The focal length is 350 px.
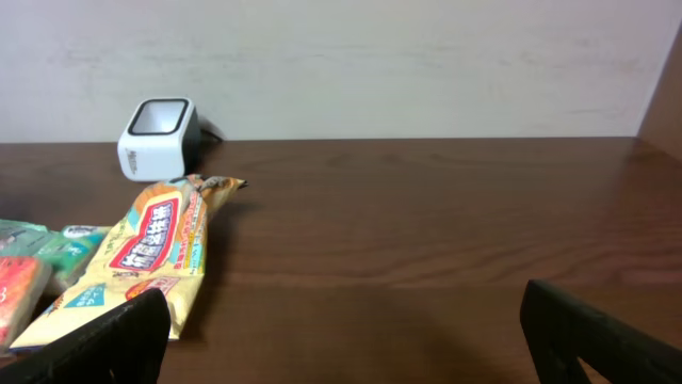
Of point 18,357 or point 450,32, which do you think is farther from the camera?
point 450,32

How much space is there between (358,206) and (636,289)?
284 mm

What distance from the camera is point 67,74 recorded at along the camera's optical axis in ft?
1.801

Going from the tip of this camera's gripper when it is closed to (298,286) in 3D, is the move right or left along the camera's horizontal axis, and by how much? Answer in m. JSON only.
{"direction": "left", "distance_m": 0.036}

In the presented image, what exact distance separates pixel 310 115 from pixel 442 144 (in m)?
0.231

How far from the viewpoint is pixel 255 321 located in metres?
0.285

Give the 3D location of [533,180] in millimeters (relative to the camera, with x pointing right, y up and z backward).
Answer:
(274, 14, -482)

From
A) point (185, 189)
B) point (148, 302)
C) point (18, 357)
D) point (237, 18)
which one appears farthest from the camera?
point (237, 18)

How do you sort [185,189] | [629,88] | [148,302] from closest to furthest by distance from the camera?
1. [148,302]
2. [185,189]
3. [629,88]

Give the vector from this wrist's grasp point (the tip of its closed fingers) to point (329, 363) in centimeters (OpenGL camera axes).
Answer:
(-0.6, -9.2, -15.9)

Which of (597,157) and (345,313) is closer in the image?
(345,313)

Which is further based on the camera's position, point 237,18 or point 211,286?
point 237,18

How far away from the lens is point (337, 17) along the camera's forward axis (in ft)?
1.677

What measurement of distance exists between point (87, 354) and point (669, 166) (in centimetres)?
71.6

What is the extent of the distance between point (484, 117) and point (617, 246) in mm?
299

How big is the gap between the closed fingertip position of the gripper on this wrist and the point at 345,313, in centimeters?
20.9

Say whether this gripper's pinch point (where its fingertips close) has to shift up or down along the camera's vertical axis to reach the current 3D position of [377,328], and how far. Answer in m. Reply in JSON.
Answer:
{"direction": "down", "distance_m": 0.076}

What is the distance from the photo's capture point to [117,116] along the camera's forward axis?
586 millimetres

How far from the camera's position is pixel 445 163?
0.528 m

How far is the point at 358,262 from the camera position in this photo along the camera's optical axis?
1.130 ft

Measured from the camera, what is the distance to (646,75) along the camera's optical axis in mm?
559

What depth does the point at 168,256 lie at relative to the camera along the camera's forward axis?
0.303 metres

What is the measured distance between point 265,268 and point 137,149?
0.263 m

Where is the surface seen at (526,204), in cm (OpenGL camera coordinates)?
(23.8, -1.7, -43.3)

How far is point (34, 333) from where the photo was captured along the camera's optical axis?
0.247m

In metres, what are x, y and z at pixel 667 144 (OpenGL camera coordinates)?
(0.536, 0.075, -0.557)

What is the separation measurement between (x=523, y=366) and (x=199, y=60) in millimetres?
566
